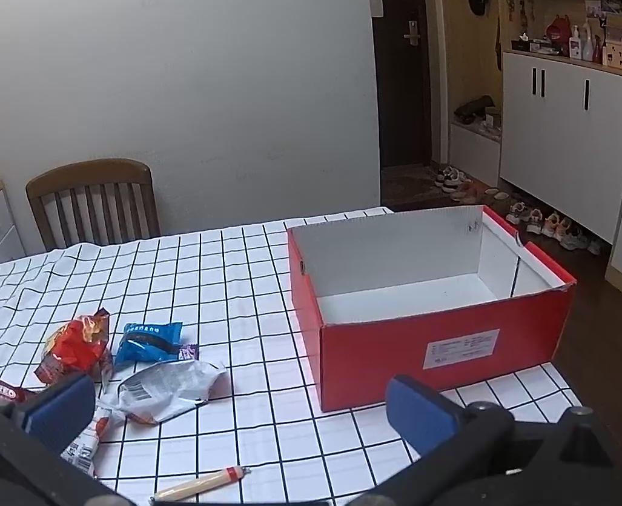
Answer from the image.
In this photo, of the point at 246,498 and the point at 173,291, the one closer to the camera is the point at 246,498.
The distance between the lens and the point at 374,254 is 574 millimeters.
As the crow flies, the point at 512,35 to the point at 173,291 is 2486 millimeters.
